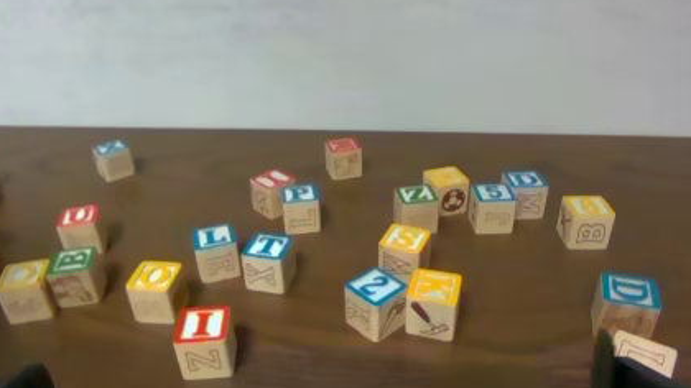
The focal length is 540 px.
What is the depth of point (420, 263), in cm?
36.7
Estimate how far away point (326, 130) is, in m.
0.62
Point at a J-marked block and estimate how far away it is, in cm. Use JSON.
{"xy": [586, 212], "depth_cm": 39.9}
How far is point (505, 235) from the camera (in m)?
0.42
